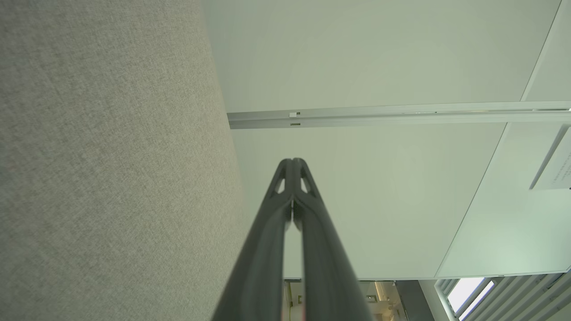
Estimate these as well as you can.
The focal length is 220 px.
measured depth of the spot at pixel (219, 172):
358 millimetres
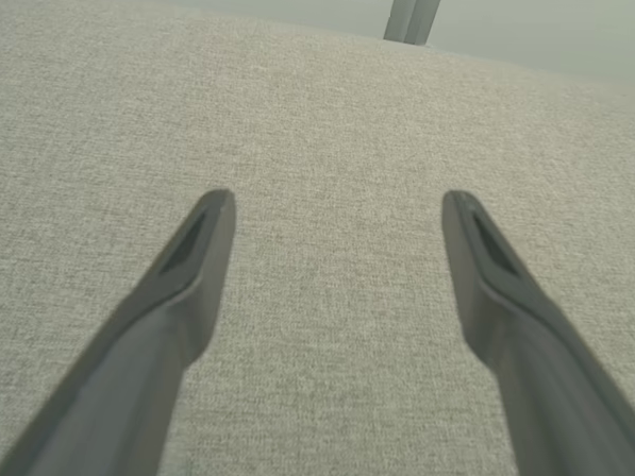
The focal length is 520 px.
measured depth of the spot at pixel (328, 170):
262 millimetres
